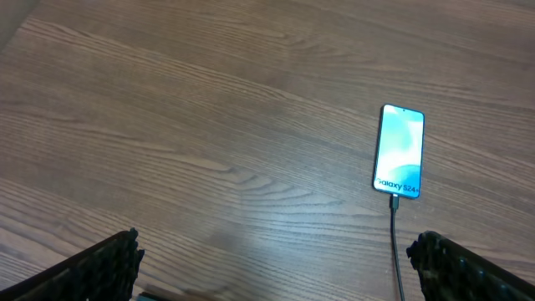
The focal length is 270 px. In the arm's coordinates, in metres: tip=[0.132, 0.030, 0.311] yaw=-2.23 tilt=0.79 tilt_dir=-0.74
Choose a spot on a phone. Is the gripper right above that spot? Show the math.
Phone: pixel (399, 145)
Where the gripper would land: (248, 244)
Gap right in the image ≈ 0.252 m
Gap up in the image ≈ 0.160 m
Image right, in the arm's axes = (cos(yaw), sin(yaw)) = (cos(-2.23), sin(-2.23)) = (-0.612, -0.790)
Image up, in the arm's axes = (-sin(yaw), cos(yaw)) = (0.790, -0.612)
Move = gap right × image right + gap up × image up = 0.252 × (-0.612, -0.790) + 0.160 × (0.790, -0.612) = (-0.028, -0.297) m
Target = tip + move = (0.132, 0.030) + (-0.028, -0.297) = (0.104, -0.267) m
Length of the move = √((-0.028)² + (-0.297)²) = 0.298 m
Lined up (within 0.02 m)? 0.298 ≥ 0.02, so no
